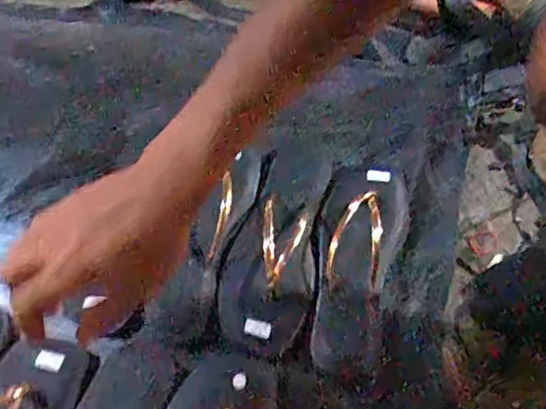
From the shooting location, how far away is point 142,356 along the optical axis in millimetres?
545

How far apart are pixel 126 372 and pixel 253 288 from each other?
143mm

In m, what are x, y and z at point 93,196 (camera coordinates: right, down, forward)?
(-0.190, -0.008, 0.621)

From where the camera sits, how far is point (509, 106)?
687mm

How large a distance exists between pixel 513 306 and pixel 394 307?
0.404 feet

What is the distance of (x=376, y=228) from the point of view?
602 mm

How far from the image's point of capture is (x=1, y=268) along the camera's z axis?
0.603 m

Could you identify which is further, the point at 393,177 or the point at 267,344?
the point at 393,177

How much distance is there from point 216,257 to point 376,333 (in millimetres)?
179

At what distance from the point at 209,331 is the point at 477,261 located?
29.2 centimetres

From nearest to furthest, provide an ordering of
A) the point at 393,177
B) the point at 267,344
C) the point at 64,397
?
the point at 64,397, the point at 267,344, the point at 393,177

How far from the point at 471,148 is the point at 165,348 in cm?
40.5

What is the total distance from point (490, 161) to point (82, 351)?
18.99 inches

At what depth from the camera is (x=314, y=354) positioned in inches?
22.70

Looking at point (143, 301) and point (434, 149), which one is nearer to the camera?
point (143, 301)

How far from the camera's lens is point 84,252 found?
2.000 feet

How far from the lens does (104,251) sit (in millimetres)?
601

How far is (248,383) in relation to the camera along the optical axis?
55.0cm

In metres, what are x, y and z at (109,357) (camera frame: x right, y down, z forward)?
(-0.150, 0.140, 0.539)

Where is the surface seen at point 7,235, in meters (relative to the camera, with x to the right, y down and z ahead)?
(-0.282, 0.033, 0.623)

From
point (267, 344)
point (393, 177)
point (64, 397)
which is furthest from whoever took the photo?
point (393, 177)

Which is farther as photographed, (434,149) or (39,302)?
(434,149)

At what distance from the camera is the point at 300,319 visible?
0.580m
